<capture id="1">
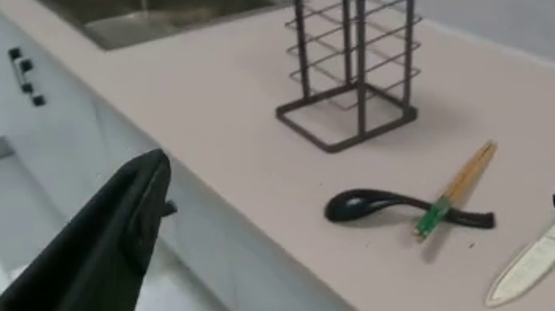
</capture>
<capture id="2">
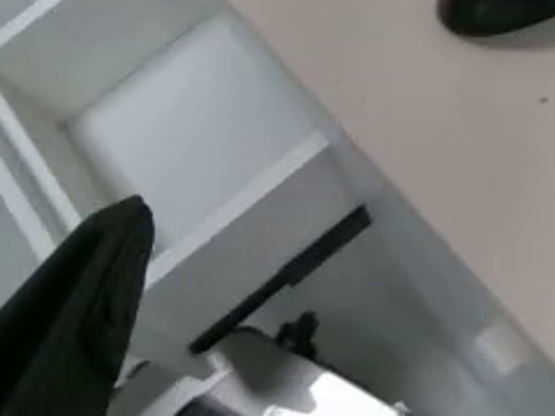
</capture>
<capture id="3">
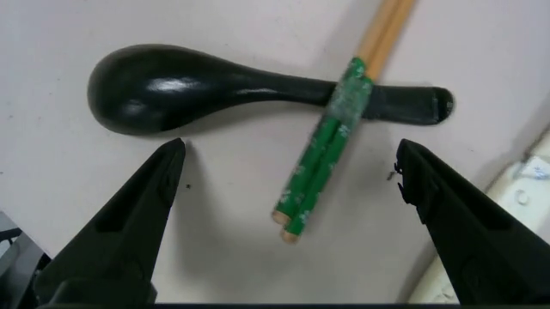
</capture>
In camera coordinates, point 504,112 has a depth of 143 mm.
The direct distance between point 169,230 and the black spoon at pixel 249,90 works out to 70 mm.
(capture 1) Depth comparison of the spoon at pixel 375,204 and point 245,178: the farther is point 245,178.
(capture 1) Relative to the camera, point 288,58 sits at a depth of 816 mm.
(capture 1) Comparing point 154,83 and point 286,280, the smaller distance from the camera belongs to point 286,280.
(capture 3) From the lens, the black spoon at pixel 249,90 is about 109 mm away.
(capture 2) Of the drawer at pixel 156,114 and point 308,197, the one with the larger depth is the drawer at pixel 156,114.
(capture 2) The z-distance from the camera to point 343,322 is 1044 mm.
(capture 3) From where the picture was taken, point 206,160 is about 126 mm away.
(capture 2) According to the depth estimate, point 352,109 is 296 mm from the camera.
